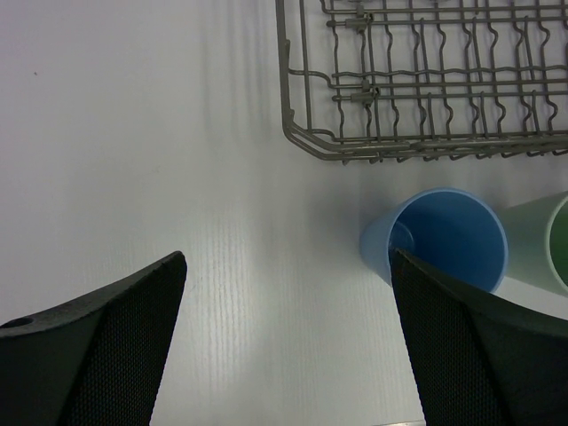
- Which one is closer up, the blue tumbler at x=448, y=240 or the surface at x=465, y=29?
= blue tumbler at x=448, y=240
- Which one is closer up, the surface at x=472, y=53 or the surface at x=106, y=406?
= surface at x=106, y=406
- Distance of the surface at x=495, y=151 from the lens? (in centimeters)
= 36.0
- Tell me how far into the scene the surface at x=283, y=96 sits, measured from the camera. (in centimeters)
= 35.2
- What's the distance from my viewpoint to the surface at x=315, y=114? (in centimeters)
= 36.5
- How far off is the blue tumbler at x=448, y=240 from the surface at x=315, y=114? (in centimeters)
= 18.1
- Quick one: depth of the surface at x=330, y=105? (in centimeters)
= 36.5
